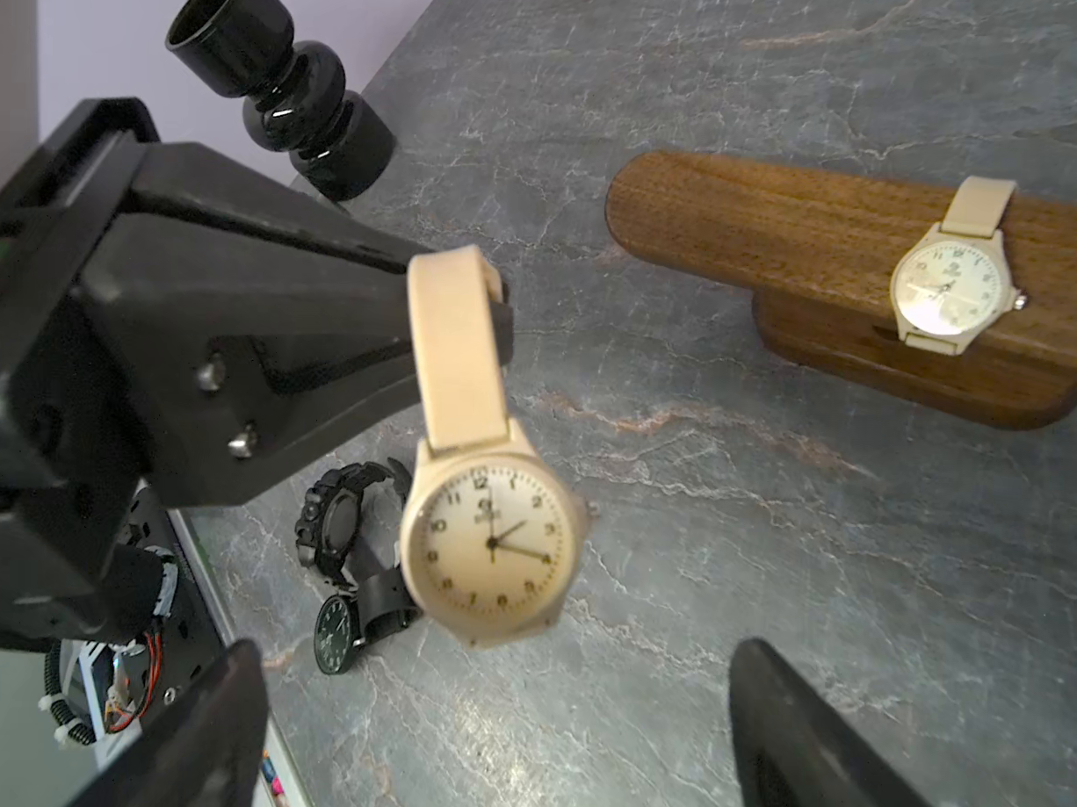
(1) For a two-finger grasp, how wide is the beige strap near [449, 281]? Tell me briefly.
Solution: Just about 1.5 cm.
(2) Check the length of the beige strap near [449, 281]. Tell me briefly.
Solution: Roughly 3.4 cm at its longest.
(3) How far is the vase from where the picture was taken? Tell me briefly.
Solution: I'd say 50.0 cm.
